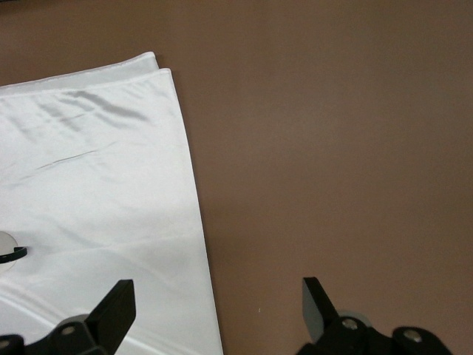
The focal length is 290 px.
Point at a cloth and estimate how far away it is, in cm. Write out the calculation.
Position in the image: (99, 201)
Edges: (7, 232), (197, 201)
Apparent size = sqrt((197 - 7)**2 + (232 - 201)**2) = 193 px
Actual size ~ 41.0 cm
Depth = focal length * actual size / apparent size = 290 * 41.0 / 193 = 61.6 cm
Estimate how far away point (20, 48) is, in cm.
58.0
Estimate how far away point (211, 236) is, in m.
0.603
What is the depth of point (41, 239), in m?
0.601
